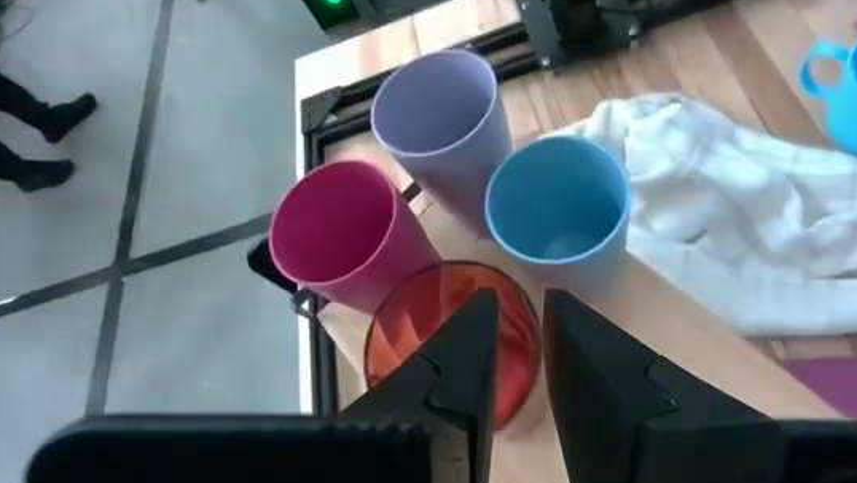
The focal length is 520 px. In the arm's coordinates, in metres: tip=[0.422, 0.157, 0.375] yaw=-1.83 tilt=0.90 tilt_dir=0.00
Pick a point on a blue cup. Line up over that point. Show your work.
Blue cup: pixel (558, 211)
Spot straight below the gripper: (637, 460)
Error right in the image ≈ -0.020 m
Error up in the image ≈ 0.137 m
Image right, in the arm's axes = (cos(yaw), sin(yaw)) = (cos(-1.83), sin(-1.83)) = (-0.256, -0.967)
Image up, in the arm's axes = (-sin(yaw), cos(yaw)) = (0.967, -0.256)
Move = error right × image right + error up × image up = -0.020 × (-0.256, -0.967) + 0.137 × (0.967, -0.256) = (0.138, -0.016) m
New position = tip + move = (0.422, 0.157) + (0.138, -0.016) = (0.560, 0.141) m
Distance to move = √(0.138² + (-0.016)²) = 0.139 m
Already lined up (within 0.02 m)? 0.139 ≥ 0.02, so no
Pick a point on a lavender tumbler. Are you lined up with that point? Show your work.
Lavender tumbler: pixel (438, 110)
Spot straight below the gripper: (637, 460)
Error right in the image ≈ -0.080 m
Error up in the image ≈ 0.186 m
Image right, in the arm's axes = (cos(yaw), sin(yaw)) = (cos(-1.83), sin(-1.83)) = (-0.256, -0.967)
Image up, in the arm's axes = (-sin(yaw), cos(yaw)) = (0.967, -0.256)
Move = error right × image right + error up × image up = -0.080 × (-0.256, -0.967) + 0.186 × (0.967, -0.256) = (0.200, 0.030) m
New position = tip + move = (0.422, 0.157) + (0.200, 0.030) = (0.622, 0.187) m
Distance to move = √(0.200² + 0.030²) = 0.202 m
Lined up (within 0.02 m)? 0.202 ≥ 0.02, so no
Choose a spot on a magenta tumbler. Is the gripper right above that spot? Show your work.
Magenta tumbler: pixel (343, 228)
Spot straight below the gripper: (637, 460)
Error right in the image ≈ -0.147 m
Error up in the image ≈ 0.118 m
Image right, in the arm's axes = (cos(yaw), sin(yaw)) = (cos(-1.83), sin(-1.83)) = (-0.256, -0.967)
Image up, in the arm's axes = (-sin(yaw), cos(yaw)) = (0.967, -0.256)
Move = error right × image right + error up × image up = -0.147 × (-0.256, -0.967) + 0.118 × (0.967, -0.256) = (0.152, 0.112) m
New position = tip + move = (0.422, 0.157) + (0.152, 0.112) = (0.574, 0.269) m
Distance to move = √(0.152² + 0.112²) = 0.189 m
Lined up (within 0.02 m)? 0.189 ≥ 0.02, so no
